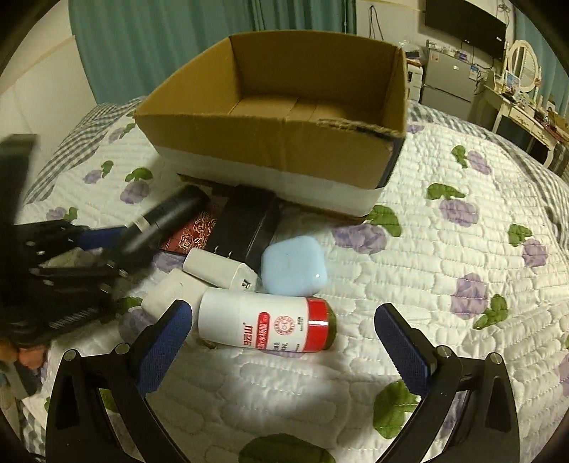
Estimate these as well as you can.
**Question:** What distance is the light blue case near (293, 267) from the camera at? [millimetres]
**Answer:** I'd say 158 mm.

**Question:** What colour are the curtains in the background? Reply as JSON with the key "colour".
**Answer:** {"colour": "teal"}

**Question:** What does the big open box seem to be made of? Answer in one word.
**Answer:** Cardboard

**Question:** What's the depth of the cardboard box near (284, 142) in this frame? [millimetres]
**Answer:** 121 mm, roughly.

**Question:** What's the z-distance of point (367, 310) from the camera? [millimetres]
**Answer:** 144 mm from the camera.

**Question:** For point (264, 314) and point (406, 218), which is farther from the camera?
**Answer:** Point (406, 218) is the farther one.

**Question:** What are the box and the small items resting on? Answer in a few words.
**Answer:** A quilted floral bedspread

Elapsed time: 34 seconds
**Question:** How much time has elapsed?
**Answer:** 34 seconds have elapsed.

